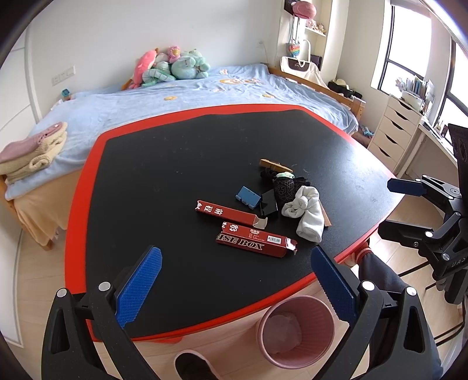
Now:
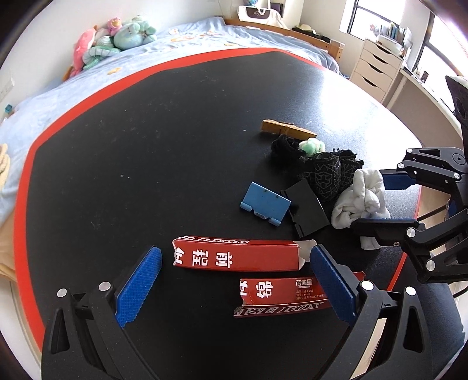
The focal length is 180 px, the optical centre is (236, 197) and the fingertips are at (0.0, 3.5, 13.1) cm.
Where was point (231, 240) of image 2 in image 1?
[224, 206]
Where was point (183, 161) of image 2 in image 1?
[213, 172]
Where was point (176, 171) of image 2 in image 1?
[208, 175]
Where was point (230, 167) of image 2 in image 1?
[236, 179]
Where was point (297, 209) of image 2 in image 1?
[266, 205]
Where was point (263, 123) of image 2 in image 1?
[261, 161]
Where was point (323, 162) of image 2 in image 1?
[280, 179]
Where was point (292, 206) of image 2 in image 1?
[264, 203]
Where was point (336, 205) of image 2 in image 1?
[286, 203]
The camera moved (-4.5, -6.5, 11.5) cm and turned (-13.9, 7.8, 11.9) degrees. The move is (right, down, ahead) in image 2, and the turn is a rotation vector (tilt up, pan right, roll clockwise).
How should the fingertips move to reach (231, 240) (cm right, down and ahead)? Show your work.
Match in image 1: (224, 206)
Lens distortion: small
Corrected for the turn = (224, 206) rotated by (13.9, -7.8, -11.9) degrees = (196, 167)
Disparity in y = 167 − 240 = -73 px
Pixels from centre = 167 − 197 = -30 px
Depth = (focal length × move down − pixels from centre × move ahead) / disparity = (180 × (-6.5) − (-30) × 11.5) / (-73) = (-1170 − (-345)) / (-73) = -825 / (-73) = 11.3 cm
Right of the camera = (x − centre x) × depth / focal length = (231 − 236) × 11.3 / 180 = -0.3 cm
Down from the camera = (y − centre y) × depth / focal length = (240 − 197) × 11.3 / 180 = 2.7 cm
Offset = (right, down, depth) − fingertips = (-0.3, 2.7, 11.3) − (0.0, 3.5, 13.1) = (-0.3, -0.8, -1.8) cm
Between the fingers? maybe
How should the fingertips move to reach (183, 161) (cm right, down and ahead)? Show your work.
Match in image 1: (213, 172)
Lens distortion: small
Corrected for the turn = (213, 172) rotated by (13.9, -7.8, -11.9) degrees = (175, 132)
Disparity in y = 132 − 161 = -29 px
Pixels from centre = 132 − 197 = -65 px
Depth = (focal length × move down − pixels from centre × move ahead) / disparity = (180 × (-6.5) − (-65) × 11.5) / (-29) = (-1170 − (-747.5)) / (-29) = -422.5 / (-29) = 14.6 cm
Right of the camera ≈ -4.5 cm
Down from the camera ≈ -3.0 cm
Offset = (right, down, depth) − fingertips = (-4.5, -3.0, 14.6) − (0.0, 3.5, 13.1) = (-4.5, -6.5, 1.5) cm
Between the fingers? no
